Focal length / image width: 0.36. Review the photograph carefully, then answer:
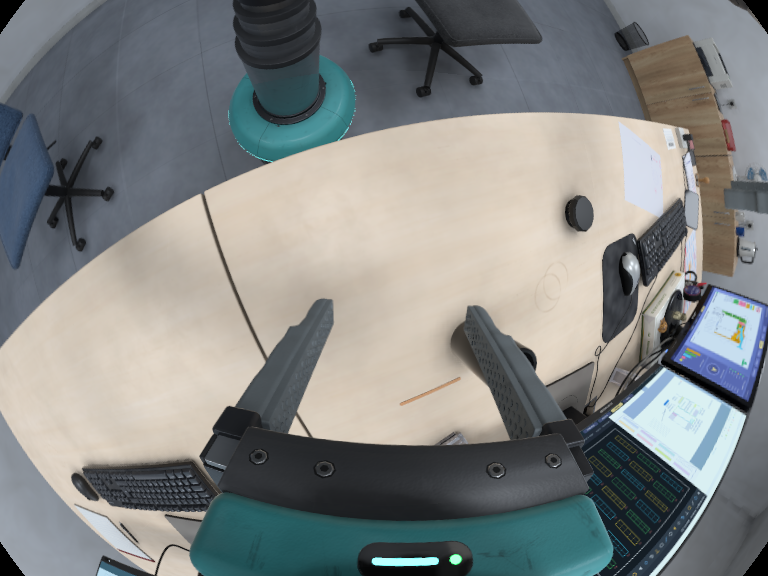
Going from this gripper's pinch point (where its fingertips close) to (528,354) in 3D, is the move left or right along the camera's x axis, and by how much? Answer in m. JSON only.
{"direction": "right", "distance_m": 0.172}

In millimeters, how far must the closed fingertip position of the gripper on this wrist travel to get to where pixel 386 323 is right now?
222

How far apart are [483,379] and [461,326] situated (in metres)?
0.099

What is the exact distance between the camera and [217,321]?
0.333 meters

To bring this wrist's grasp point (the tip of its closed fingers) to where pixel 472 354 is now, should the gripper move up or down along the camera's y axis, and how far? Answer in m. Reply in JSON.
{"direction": "down", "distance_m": 0.072}

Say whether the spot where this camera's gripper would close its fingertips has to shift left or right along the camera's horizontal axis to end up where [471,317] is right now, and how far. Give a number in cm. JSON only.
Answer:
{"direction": "right", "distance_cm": 4.0}

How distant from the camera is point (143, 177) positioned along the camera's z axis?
31.80 inches

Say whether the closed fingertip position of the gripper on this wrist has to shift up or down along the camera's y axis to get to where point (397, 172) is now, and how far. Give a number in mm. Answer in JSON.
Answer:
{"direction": "up", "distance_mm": 171}

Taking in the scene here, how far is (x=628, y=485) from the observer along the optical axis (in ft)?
0.736

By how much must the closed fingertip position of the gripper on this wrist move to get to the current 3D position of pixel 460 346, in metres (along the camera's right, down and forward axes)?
(0.100, 0.067, 0.214)

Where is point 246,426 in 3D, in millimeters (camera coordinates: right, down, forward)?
(-39, 39, 65)

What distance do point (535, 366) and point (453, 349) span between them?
0.130 meters

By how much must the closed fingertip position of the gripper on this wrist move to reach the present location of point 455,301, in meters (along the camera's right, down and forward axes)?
(0.097, 0.004, 0.237)

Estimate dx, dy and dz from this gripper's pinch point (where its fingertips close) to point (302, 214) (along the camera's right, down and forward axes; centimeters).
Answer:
(-11.3, -11.0, 16.7)

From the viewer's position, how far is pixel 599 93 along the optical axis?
1.208 metres

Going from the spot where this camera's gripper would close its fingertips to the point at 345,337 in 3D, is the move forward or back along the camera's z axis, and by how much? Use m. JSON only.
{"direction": "forward", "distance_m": 0.211}

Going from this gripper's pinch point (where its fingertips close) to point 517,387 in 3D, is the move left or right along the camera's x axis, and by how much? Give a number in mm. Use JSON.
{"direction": "right", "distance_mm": 40}

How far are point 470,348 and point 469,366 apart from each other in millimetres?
26

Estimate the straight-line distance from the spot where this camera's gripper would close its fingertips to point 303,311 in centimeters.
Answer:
22.4

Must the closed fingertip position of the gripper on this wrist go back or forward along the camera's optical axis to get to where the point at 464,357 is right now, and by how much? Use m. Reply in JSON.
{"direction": "forward", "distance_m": 0.202}
